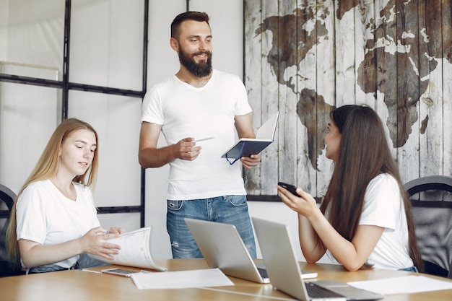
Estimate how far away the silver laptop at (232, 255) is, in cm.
159.1
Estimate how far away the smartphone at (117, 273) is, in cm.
175.0
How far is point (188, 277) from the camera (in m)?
1.588
